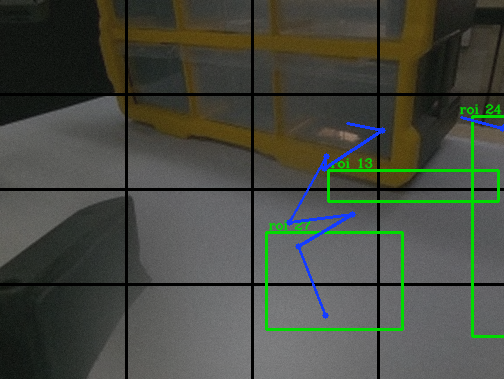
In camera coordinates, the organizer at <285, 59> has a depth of 13.1 inches.
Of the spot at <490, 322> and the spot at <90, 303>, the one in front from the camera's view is the spot at <90, 303>.
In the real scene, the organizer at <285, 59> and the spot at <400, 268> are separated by 7.9 inches, point to point.
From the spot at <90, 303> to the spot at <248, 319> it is 6.1 inches.
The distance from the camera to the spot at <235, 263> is 10.2 inches.
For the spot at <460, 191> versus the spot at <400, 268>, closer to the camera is the spot at <400, 268>.
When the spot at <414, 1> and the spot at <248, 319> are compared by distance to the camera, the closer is the spot at <248, 319>.
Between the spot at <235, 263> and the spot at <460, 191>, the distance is 7.8 inches.
